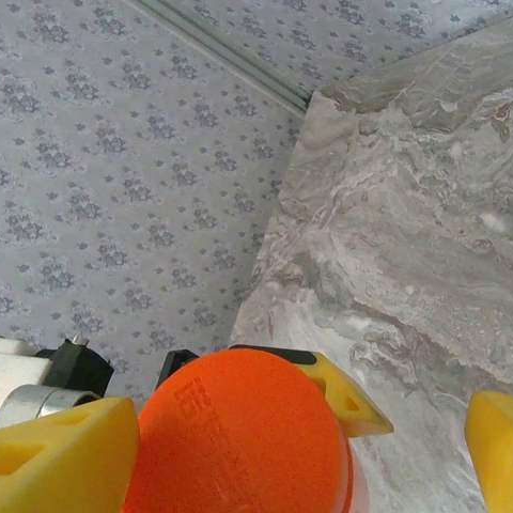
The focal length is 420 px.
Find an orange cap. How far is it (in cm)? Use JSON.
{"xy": [236, 438], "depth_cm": 9.4}
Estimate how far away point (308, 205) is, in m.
0.692
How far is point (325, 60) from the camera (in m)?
0.718
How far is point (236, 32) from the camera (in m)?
0.720
